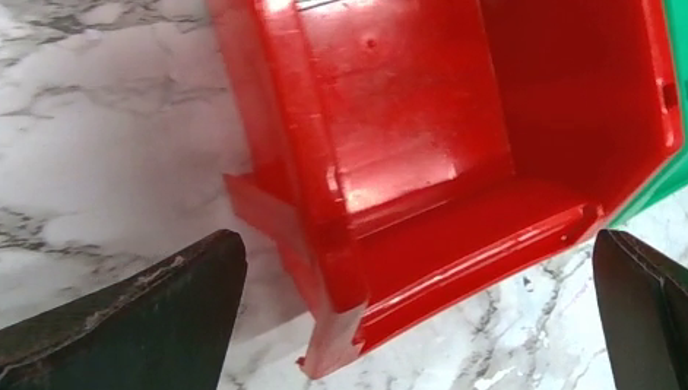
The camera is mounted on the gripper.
How far does point (528,177) lie from the point of view of this shot?
a) 10 inches
b) 18 inches
a
How far does point (110,31) lie from the point of view of this shot?
a) 11 inches
b) 7 inches
b
How far does point (485,140) lie from the point of view of this shot?
a) 10 inches
b) 3 inches
c) 5 inches
a
How far does point (66,18) lie from the point of view of this shot?
a) 2 inches
b) 7 inches
c) 4 inches
b
How far does point (478,158) lie from the point of view of this shot?
a) 10 inches
b) 7 inches
c) 13 inches
d) 19 inches
a
How far does point (538,259) lie from the point of view of this shot?
a) 8 inches
b) 14 inches
a
